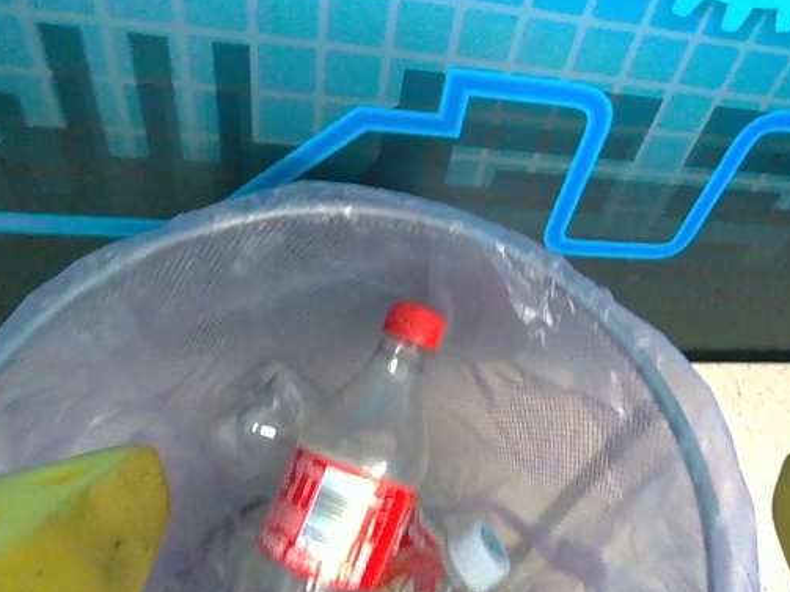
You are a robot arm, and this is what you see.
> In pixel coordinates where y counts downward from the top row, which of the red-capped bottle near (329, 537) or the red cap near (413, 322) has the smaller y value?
The red cap.
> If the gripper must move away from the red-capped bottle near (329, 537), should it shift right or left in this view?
Right.
